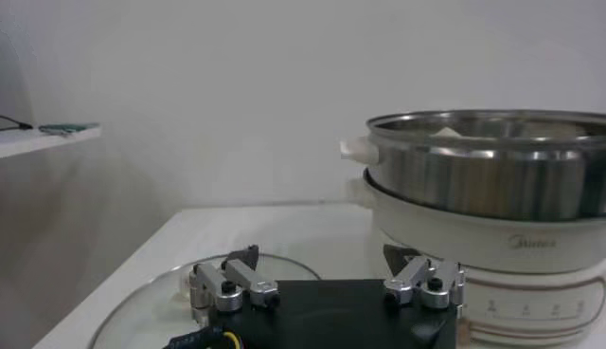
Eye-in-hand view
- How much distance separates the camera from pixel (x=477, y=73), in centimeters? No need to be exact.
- 65 cm
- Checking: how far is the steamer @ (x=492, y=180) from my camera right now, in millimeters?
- 274 mm
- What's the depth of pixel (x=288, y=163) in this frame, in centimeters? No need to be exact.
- 73 cm
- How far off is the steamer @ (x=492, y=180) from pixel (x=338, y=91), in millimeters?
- 458 mm
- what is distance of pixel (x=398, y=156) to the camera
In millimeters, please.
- 334 mm
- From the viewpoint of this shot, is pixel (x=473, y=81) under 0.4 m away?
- No
